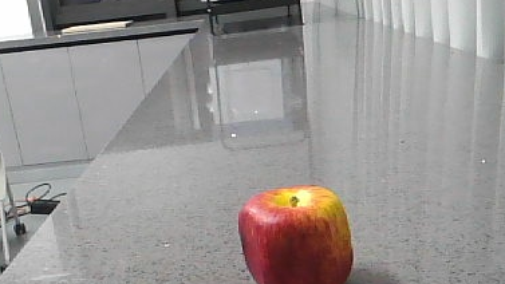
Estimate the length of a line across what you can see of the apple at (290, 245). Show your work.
Real size ≈ 6.5 cm
Edges: (244, 255), (349, 233)
Size in pixels = sqrt((349 - 244)^2 + (255 - 233)^2) = 107 px
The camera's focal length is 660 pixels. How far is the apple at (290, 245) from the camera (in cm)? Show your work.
Depth = focal length * real size / size in pixels = 660 * 6.5 / 107 = 40.1 cm
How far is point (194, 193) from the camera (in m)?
0.667
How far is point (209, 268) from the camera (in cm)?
48.4
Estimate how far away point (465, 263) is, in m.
0.440
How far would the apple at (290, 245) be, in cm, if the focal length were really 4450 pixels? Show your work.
Depth = focal length * real size / size in pixels = 4450 * 6.5 / 107 = 270.3 cm
